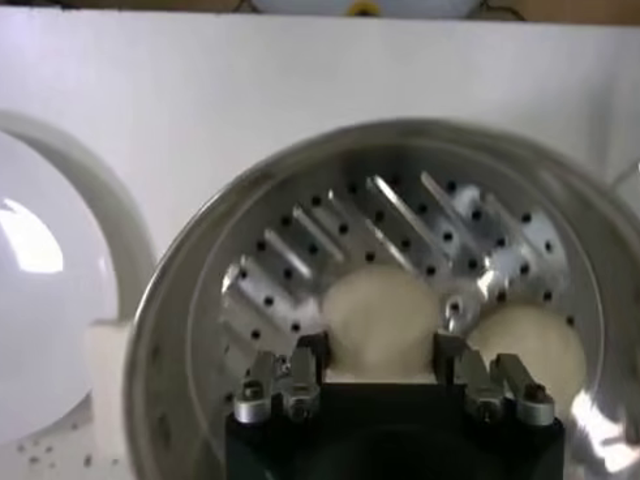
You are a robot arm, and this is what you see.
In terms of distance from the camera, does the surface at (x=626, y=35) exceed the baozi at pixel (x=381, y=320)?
yes
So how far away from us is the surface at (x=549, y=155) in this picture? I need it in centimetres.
around 19.0 centimetres
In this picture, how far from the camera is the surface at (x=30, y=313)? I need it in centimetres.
around 45.1 centimetres
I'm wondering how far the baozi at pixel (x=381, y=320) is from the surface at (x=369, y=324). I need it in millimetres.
around 6 millimetres
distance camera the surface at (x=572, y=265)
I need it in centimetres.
around 26.8 centimetres
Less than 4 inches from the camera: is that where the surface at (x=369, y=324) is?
no
